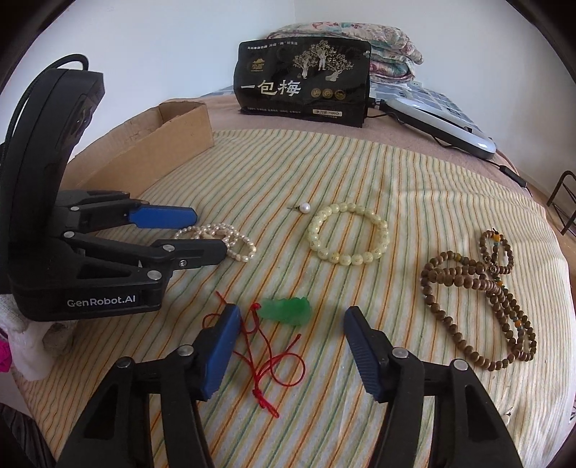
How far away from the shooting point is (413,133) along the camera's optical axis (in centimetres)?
29.4

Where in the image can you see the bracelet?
[347,234]

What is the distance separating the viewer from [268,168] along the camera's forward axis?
21.5 cm

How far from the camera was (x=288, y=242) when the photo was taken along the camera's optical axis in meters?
0.15

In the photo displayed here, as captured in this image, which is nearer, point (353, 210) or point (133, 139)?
point (353, 210)

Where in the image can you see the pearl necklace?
[216,238]

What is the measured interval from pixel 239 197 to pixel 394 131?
10.89 inches

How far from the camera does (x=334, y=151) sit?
0.23 m

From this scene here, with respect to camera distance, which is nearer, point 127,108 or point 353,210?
point 353,210

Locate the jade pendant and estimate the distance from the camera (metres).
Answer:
[286,311], 0.122 metres

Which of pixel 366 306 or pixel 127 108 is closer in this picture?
pixel 366 306

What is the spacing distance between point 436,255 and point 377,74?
1.04 metres

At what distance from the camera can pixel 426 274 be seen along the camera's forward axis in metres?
0.13

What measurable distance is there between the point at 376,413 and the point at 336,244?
110mm

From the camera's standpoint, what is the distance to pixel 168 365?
6.3 centimetres

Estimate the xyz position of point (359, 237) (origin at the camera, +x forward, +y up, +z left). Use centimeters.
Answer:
(15.3, 0.9, -5.0)

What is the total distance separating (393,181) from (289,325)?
0.17 m

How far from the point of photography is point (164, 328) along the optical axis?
116 millimetres

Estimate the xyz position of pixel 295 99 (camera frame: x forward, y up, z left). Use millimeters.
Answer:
(300, 244, -9)

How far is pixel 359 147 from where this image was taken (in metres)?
0.24
